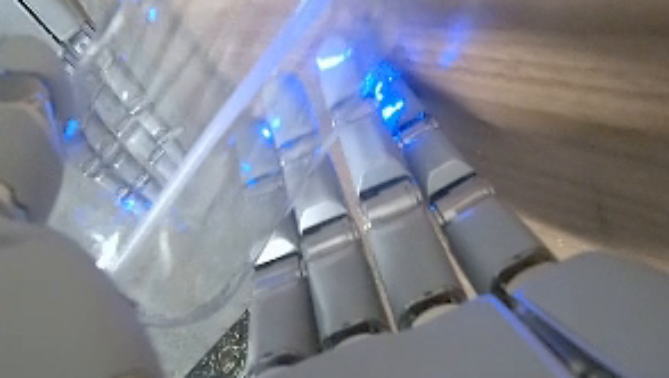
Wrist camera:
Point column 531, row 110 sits 12.1 centimetres from the camera.
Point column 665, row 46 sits 8.5 centimetres from the camera.
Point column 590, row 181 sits 12.0 centimetres from the camera.
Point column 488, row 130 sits 14.0 centimetres from the camera.
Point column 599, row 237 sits 13.1 centimetres from the camera.
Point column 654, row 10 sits 8.2 centimetres from the camera.
